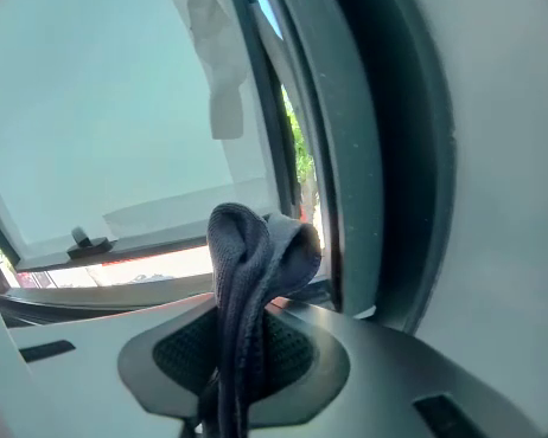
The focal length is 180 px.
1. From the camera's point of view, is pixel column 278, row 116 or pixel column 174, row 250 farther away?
In this photo, of pixel column 174, row 250 and pixel column 278, row 116, the more distant one is pixel column 174, row 250.
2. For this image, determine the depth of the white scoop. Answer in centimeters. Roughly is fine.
This image doesn't seem to have a white scoop in it.
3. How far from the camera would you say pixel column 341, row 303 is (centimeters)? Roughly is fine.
From the lens, pixel column 341, row 303 is about 12 cm away.
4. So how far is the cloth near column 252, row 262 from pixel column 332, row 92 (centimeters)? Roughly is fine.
The cloth near column 252, row 262 and pixel column 332, row 92 sit about 9 cm from each other.
